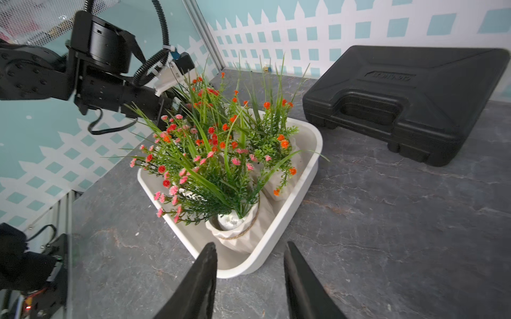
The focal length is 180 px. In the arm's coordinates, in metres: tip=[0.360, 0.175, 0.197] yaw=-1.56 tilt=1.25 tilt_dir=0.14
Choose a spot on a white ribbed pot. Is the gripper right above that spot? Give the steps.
White ribbed pot: at (242, 238)
Spot straight below the gripper: (305, 304)
Error right in the image ≈ -0.059 m
Error up in the image ≈ 0.059 m
Image right, in the arm's axes = (cos(yaw), sin(yaw)) = (cos(-1.56), sin(-1.56)) = (0.011, -1.000)
Image up, in the arm's axes = (-sin(yaw), cos(yaw)) = (1.000, 0.011)
Move = error right × image right + error up × image up = -0.059 × (0.011, -1.000) + 0.059 × (1.000, 0.011) = (0.058, 0.060) m
Target = tip + move = (0.360, 0.175) + (0.058, 0.060) = (0.418, 0.235) m
Distance to move = √(0.058² + 0.060²) = 0.083 m
Lined up (within 0.02 m)? 0.083 ≥ 0.02, so no
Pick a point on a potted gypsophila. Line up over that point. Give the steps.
Potted gypsophila: at (206, 152)
Spot straight below the gripper: (305, 304)
Error right in the image ≈ -0.071 m
Error up in the image ≈ 0.122 m
Image right, in the arm's axes = (cos(yaw), sin(yaw)) = (cos(-1.56), sin(-1.56)) = (0.011, -1.000)
Image up, in the arm's axes = (-sin(yaw), cos(yaw)) = (1.000, 0.011)
Move = error right × image right + error up × image up = -0.071 × (0.011, -1.000) + 0.122 × (1.000, 0.011) = (0.121, 0.072) m
Target = tip + move = (0.360, 0.175) + (0.121, 0.072) = (0.481, 0.247) m
Distance to move = √(0.121² + 0.072²) = 0.141 m
Lined up to begin with (within 0.02 m)? 0.141 ≥ 0.02, so no
